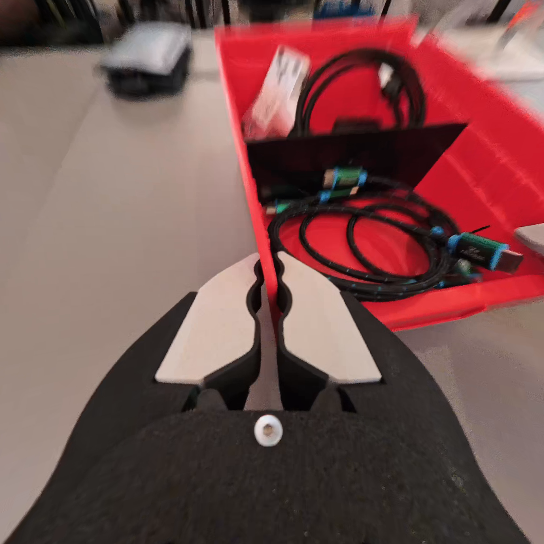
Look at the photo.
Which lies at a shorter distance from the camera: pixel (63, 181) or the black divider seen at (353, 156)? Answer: The black divider seen at (353, 156)
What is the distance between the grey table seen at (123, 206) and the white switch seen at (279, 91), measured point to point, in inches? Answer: Approximately 8.3 inches
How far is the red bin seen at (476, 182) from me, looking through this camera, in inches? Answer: Approximately 7.9 inches
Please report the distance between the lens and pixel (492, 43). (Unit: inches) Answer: Approximately 17.7 inches
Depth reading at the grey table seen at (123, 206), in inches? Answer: Approximately 10.1 inches
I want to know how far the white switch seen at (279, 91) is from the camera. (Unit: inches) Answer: Approximately 9.6 inches
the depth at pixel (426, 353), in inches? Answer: Approximately 7.3 inches
